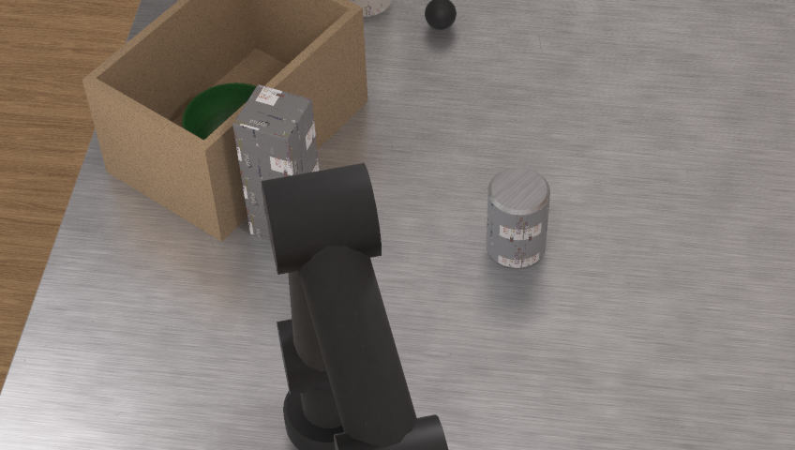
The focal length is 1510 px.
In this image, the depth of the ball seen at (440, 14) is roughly 2.1 m.
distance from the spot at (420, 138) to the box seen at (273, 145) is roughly 0.3 m
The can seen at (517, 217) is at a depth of 1.8 m.
